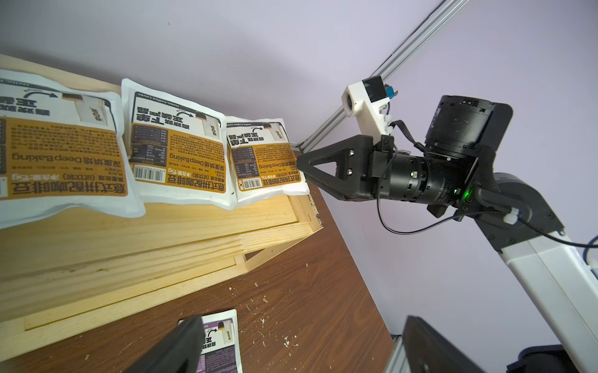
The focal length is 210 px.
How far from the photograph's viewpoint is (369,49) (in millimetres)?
529

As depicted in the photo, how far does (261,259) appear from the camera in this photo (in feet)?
1.26

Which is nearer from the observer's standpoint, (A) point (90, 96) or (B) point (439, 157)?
(A) point (90, 96)

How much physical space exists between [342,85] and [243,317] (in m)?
0.60

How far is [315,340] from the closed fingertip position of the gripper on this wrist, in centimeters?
45.6

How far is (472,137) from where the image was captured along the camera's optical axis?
0.22 meters

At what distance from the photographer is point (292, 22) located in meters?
0.38

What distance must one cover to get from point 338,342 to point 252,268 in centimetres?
29.5

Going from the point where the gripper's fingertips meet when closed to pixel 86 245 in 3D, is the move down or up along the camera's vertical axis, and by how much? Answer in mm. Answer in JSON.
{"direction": "up", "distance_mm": 22}

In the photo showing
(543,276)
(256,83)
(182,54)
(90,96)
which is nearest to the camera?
(90,96)

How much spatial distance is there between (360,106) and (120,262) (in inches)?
10.94

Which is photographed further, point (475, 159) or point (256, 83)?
point (256, 83)

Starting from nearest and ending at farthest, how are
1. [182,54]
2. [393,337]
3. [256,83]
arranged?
[182,54] < [256,83] < [393,337]

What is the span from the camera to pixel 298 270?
1.730ft

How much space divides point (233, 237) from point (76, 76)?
0.617 ft

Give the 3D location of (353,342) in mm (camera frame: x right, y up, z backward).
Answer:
(140, -349, -548)

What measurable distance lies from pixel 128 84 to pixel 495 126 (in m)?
0.36

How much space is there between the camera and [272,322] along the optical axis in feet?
1.40

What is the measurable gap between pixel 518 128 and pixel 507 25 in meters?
0.22

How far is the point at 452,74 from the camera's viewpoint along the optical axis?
536mm

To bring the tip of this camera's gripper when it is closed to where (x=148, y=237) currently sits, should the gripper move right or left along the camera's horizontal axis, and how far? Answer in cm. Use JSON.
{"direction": "left", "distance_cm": 12.0}

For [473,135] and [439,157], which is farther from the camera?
[439,157]

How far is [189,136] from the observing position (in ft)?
0.66

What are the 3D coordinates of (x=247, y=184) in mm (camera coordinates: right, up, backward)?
(-59, 16, -237)

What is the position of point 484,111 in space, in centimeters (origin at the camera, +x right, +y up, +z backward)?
(18.5, 8.2, -20.9)

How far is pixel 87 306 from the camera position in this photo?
0.845ft

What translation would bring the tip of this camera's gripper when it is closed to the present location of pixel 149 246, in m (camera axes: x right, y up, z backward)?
(-0.117, 0.016, -0.069)
